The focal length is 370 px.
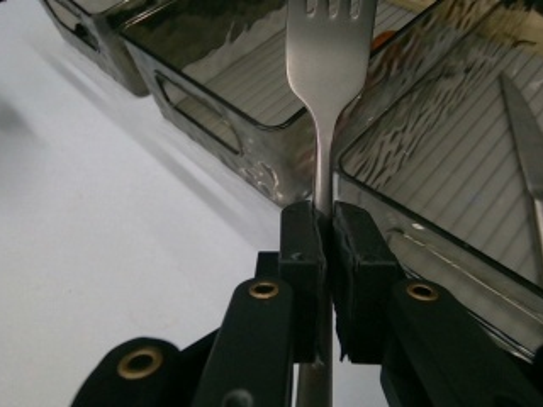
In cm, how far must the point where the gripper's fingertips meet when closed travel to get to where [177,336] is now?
13.4

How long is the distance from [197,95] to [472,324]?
190 millimetres

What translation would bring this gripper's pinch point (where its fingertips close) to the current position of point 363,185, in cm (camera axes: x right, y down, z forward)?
(2.7, -1.4, 4.5)

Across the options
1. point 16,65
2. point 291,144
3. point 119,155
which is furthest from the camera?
point 16,65

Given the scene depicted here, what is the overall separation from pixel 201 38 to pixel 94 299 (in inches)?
8.46

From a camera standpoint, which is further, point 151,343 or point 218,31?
point 218,31

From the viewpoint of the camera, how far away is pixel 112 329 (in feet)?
0.71

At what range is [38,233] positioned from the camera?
0.26 m

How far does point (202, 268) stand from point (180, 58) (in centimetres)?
17.7

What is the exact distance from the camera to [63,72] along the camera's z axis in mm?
364

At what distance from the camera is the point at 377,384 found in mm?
178

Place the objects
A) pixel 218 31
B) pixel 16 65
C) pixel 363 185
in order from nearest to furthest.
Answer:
pixel 363 185 → pixel 218 31 → pixel 16 65

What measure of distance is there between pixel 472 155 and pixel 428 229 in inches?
5.34

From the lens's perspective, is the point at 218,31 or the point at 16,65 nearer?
the point at 218,31

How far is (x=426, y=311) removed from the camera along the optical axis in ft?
0.21

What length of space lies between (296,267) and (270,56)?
295 mm

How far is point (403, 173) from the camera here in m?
0.24

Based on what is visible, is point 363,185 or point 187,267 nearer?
point 363,185

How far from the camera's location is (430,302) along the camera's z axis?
6.5cm

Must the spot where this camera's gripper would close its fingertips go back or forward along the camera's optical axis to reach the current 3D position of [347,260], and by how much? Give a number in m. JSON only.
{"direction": "back", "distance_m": 0.033}

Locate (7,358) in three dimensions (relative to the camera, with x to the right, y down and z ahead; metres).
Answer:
(-0.151, 0.089, 0.216)

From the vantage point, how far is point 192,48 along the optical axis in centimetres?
30.3

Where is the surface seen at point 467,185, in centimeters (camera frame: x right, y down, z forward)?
(12.7, -1.2, 23.4)

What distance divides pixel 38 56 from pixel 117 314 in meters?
0.31

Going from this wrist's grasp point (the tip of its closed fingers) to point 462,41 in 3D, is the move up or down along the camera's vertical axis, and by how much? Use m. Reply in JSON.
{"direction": "up", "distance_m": 0.100}

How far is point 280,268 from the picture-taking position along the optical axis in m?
0.08

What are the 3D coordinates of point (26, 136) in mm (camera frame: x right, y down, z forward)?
(-209, -57, 321)
